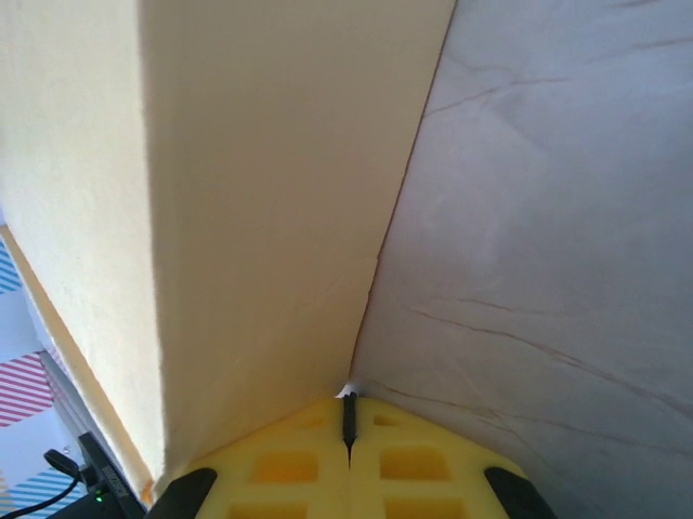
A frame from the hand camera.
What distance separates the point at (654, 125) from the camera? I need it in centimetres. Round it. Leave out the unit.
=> 4
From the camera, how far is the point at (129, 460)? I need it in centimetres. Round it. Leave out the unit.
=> 9
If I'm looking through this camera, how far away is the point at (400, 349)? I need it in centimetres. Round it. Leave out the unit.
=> 8
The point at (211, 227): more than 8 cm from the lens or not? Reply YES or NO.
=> NO.
